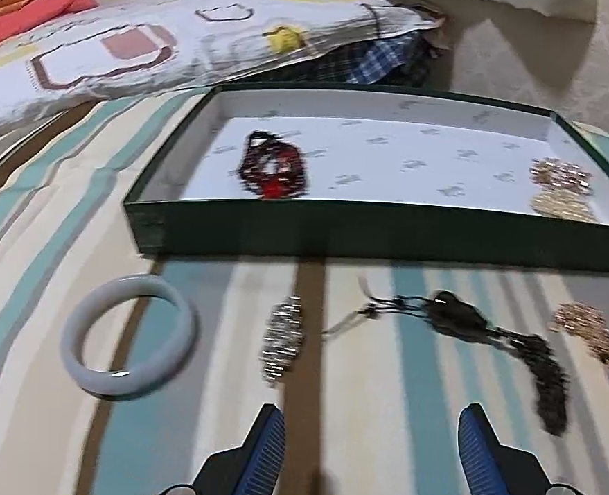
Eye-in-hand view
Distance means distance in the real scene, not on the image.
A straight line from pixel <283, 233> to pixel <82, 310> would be 11.2 centimeters long.
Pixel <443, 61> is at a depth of 102.1 centimeters.
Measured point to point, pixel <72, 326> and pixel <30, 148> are 32.7 centimeters apart.
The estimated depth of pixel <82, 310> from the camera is 19.6 centimeters.
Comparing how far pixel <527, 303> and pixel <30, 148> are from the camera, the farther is pixel <30, 148>.
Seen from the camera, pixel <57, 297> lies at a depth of 21.2 centimeters.
